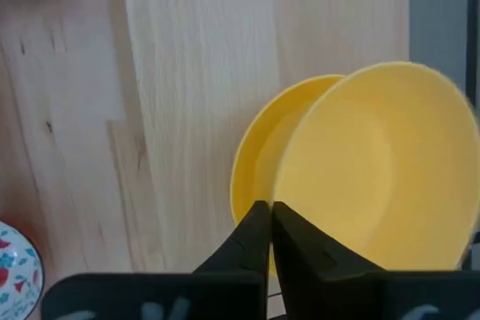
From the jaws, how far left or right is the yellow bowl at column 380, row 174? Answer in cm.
6.0 cm right
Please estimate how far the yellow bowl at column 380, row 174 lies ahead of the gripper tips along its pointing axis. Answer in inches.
1.6 in
